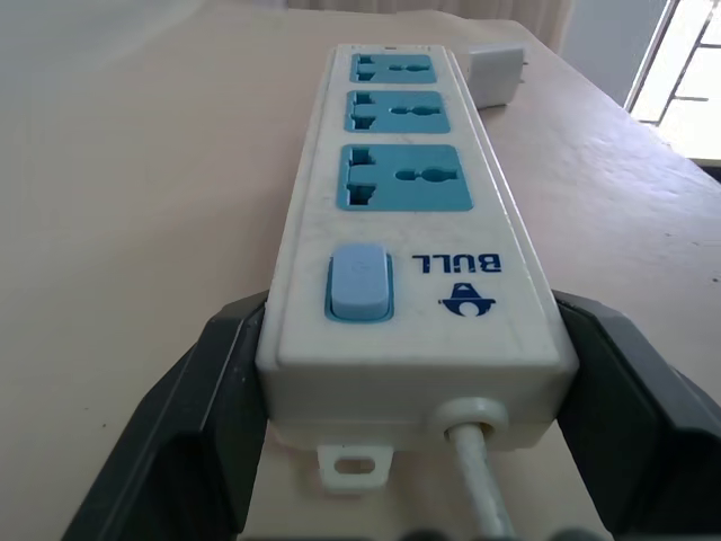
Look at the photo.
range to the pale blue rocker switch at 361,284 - 0.08m
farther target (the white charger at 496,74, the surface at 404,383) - the white charger at 496,74
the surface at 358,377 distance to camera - 0.08m
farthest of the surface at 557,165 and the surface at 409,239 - the surface at 557,165
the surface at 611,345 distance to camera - 0.07m
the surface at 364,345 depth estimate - 0.08m
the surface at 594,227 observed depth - 0.19m
